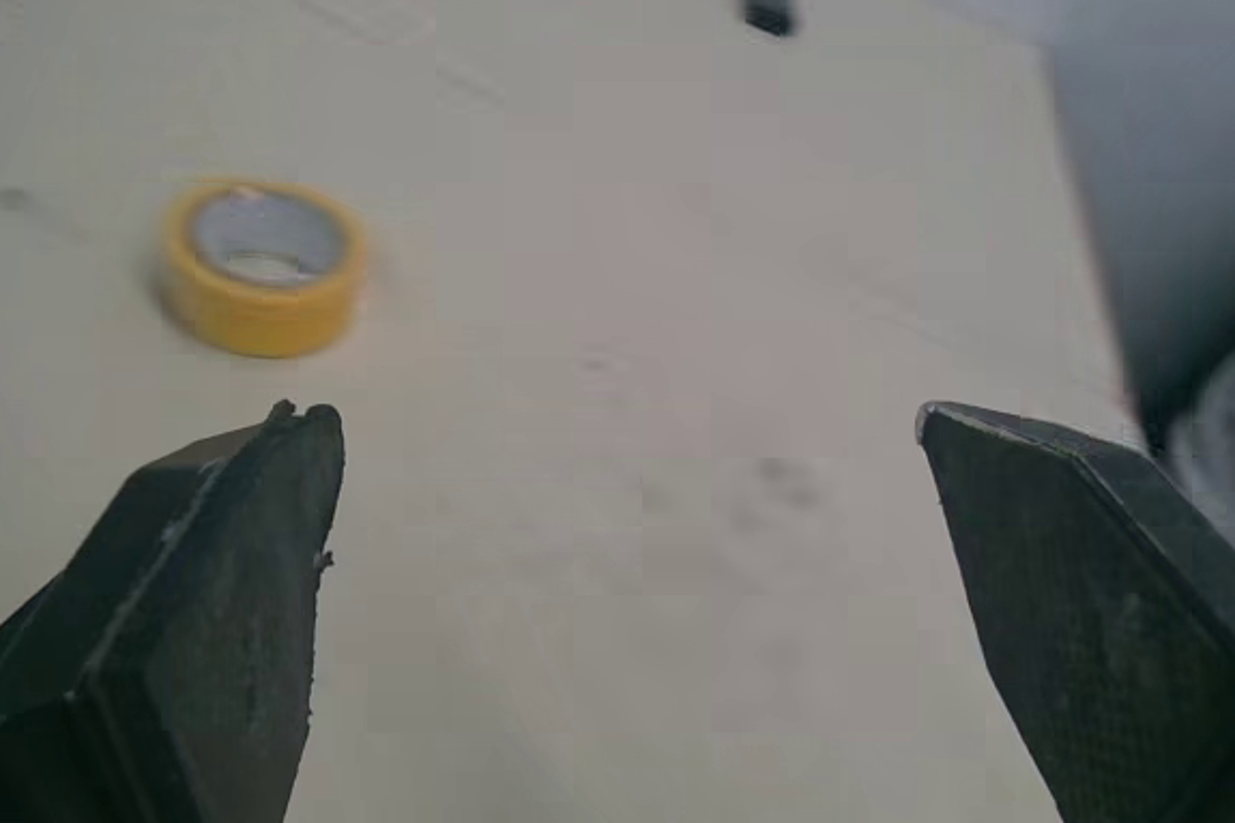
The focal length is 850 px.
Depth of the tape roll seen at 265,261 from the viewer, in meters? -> 0.224 meters.
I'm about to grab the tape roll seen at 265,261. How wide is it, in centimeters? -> 4.7 centimeters.
